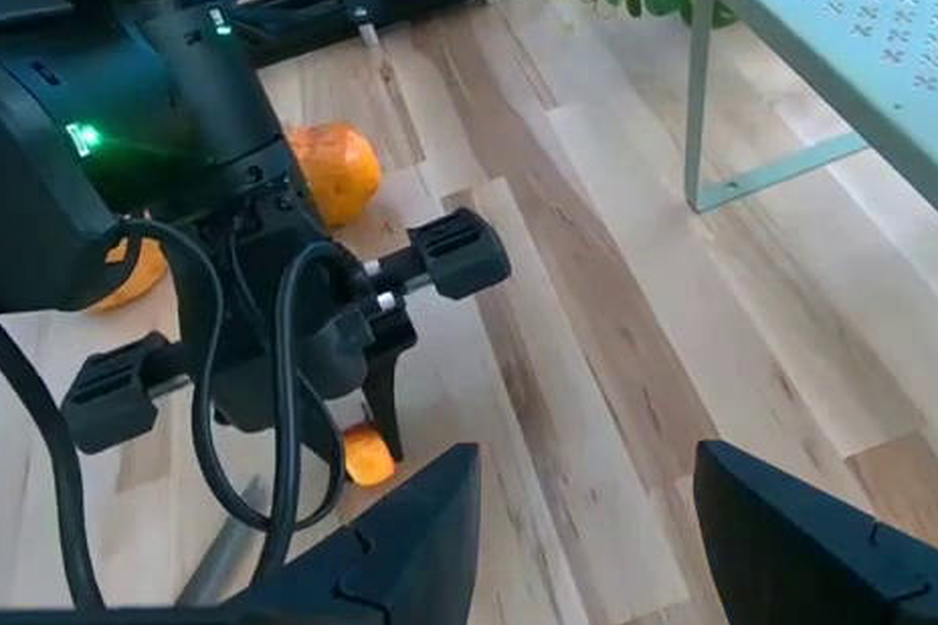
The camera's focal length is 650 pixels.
The side offset from the fingertips to the fruit at [336, 158] works out to 13 cm to the left.
Only counting the approach direction, the fruit at [336, 158] is forward of the fingertip plane by 30 cm.
In the tool frame, the up-or-down offset from the tool line to the fruit at [336, 158] is 3 cm up.
